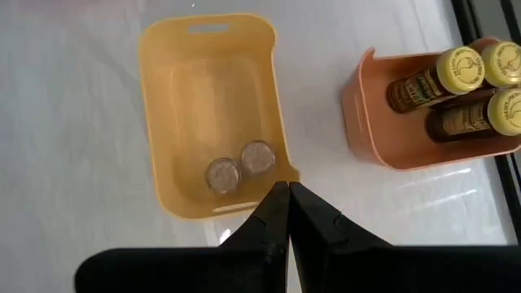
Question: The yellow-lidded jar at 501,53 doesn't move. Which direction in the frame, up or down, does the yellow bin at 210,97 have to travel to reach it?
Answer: Up

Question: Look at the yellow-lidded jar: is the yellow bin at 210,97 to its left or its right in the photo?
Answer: Left

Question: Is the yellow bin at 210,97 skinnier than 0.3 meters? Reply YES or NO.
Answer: YES

